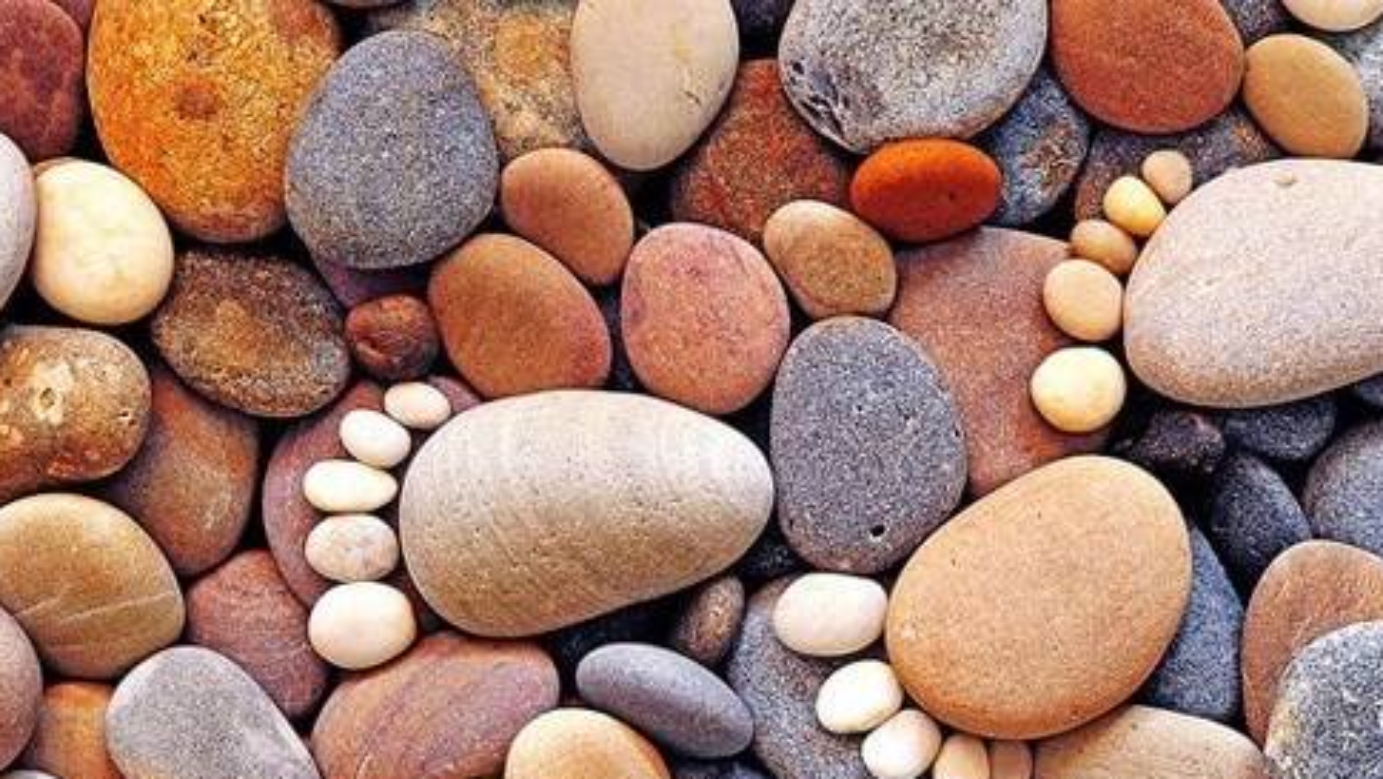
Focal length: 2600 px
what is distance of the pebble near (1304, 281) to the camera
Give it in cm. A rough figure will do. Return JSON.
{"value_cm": 63}
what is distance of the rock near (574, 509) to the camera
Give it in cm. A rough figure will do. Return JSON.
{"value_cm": 61}
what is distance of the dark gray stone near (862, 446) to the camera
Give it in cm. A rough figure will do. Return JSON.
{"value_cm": 63}
